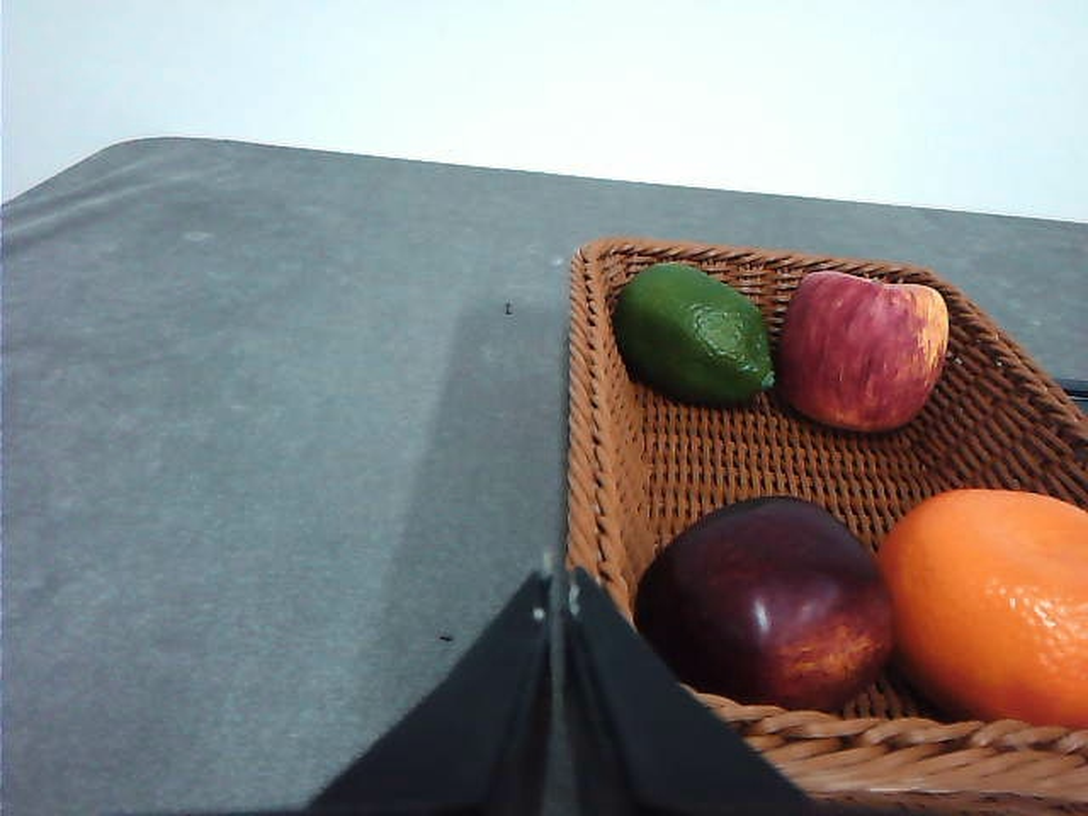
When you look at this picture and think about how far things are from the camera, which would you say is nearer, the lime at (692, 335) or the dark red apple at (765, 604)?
The nearer one is the dark red apple.
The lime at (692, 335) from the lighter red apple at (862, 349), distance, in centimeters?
Roughly 7.1 centimeters.
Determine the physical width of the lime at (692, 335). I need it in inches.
Probably around 2.3 inches.
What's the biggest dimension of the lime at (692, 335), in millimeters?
I'd guess 82 millimeters.
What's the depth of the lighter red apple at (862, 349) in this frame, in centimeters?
Approximately 32.6 centimeters.
